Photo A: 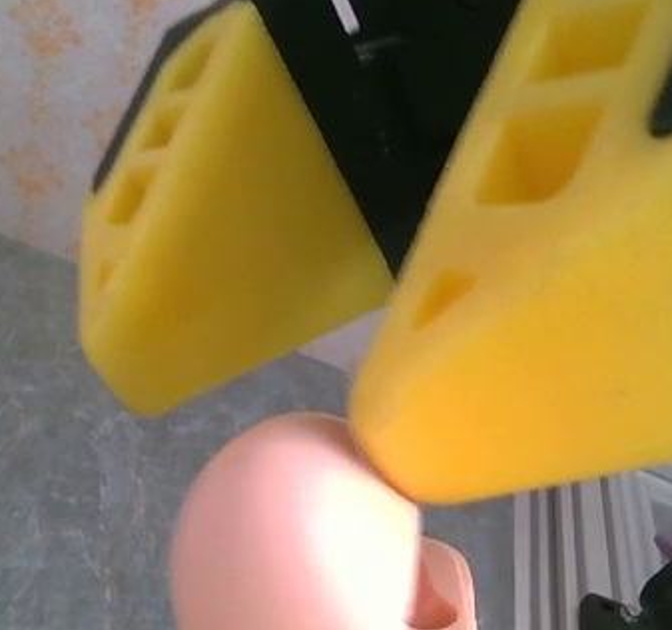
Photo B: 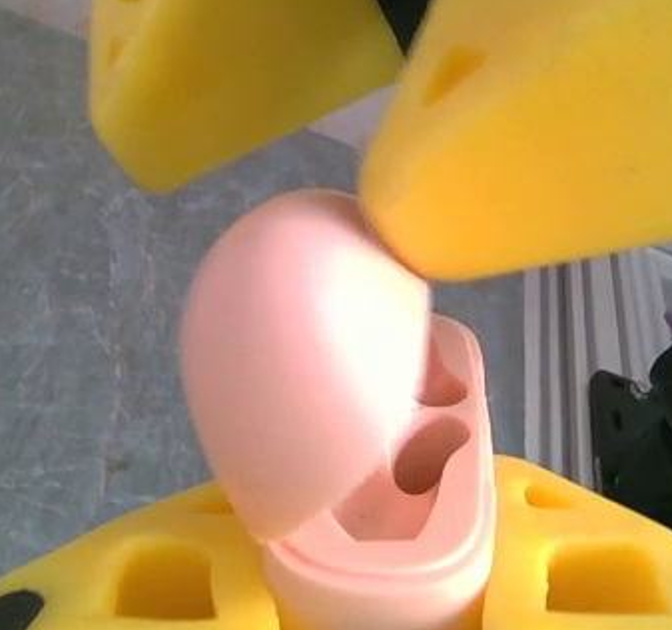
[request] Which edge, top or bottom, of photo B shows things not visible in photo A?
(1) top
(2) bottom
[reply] 2
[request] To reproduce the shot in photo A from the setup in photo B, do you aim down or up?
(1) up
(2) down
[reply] 1
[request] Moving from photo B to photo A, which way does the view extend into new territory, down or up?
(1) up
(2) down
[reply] 1
